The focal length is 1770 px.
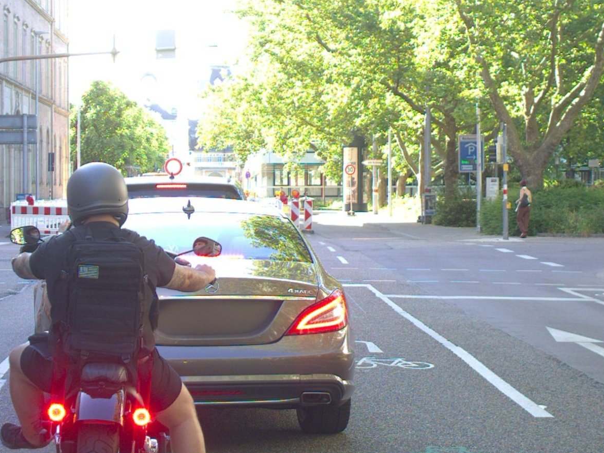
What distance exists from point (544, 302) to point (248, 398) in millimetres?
14842

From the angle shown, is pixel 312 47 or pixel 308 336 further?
pixel 312 47

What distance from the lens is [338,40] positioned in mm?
76411

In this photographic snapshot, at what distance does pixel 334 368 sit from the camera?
9.65 m

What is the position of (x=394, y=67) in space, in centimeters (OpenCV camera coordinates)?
(380, -651, 7319)

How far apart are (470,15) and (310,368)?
46.4 meters

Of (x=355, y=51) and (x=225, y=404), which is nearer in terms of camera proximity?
(x=225, y=404)

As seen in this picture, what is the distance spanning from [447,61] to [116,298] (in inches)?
2085

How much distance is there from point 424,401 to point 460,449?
2.30 m

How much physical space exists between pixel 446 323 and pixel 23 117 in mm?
46212

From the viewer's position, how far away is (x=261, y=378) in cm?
967

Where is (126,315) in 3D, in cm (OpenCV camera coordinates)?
(-70, 35, 710)

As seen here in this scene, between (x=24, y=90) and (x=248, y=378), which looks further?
(x=24, y=90)

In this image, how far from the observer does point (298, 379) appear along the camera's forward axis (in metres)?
9.71

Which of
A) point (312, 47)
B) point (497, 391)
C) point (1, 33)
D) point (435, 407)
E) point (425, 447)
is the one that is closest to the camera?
point (425, 447)

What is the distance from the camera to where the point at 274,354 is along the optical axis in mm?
9689

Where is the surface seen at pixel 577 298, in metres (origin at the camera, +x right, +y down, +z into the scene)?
(3.88, 1.00, 25.11)

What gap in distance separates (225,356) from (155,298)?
8.22 feet

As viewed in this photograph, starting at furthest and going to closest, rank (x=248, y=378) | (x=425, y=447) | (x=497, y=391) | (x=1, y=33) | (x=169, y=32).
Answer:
(x=1, y=33)
(x=169, y=32)
(x=497, y=391)
(x=425, y=447)
(x=248, y=378)

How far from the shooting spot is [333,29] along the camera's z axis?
75.5 m

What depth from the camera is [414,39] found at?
69.7m

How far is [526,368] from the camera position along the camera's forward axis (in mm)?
15116

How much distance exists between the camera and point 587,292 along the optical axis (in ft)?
87.6
